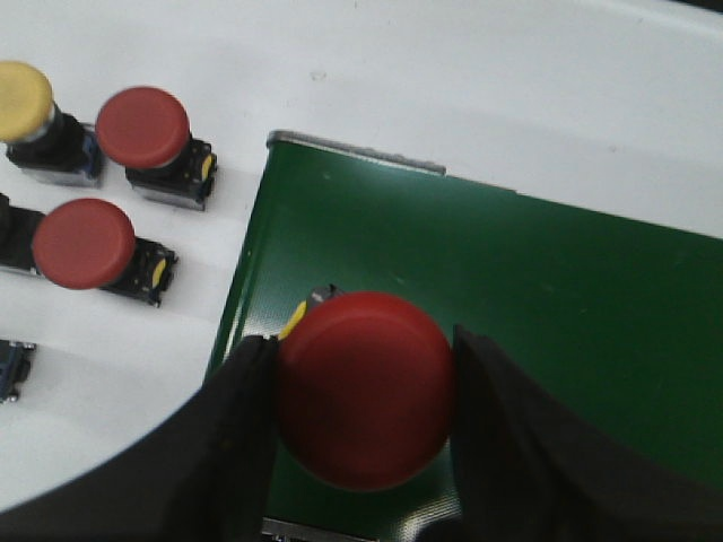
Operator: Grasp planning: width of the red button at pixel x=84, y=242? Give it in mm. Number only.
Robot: 38
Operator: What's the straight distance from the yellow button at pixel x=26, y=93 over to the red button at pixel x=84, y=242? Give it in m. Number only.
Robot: 0.071
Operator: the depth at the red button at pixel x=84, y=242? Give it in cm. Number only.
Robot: 22.0
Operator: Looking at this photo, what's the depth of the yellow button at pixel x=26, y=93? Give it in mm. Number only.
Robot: 234
